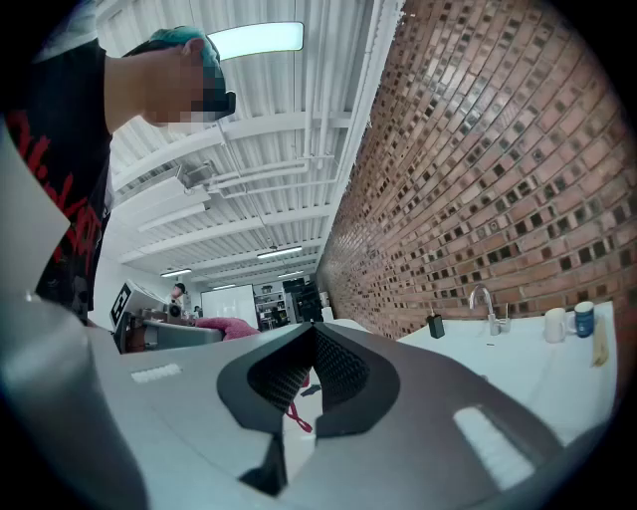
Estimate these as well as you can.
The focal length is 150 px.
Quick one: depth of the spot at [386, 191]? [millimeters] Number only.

1133

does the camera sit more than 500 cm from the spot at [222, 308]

no

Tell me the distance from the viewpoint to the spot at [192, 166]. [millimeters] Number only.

1407

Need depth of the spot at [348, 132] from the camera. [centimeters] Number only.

123.9

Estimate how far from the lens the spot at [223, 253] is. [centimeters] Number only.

378.9

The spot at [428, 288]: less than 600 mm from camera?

no

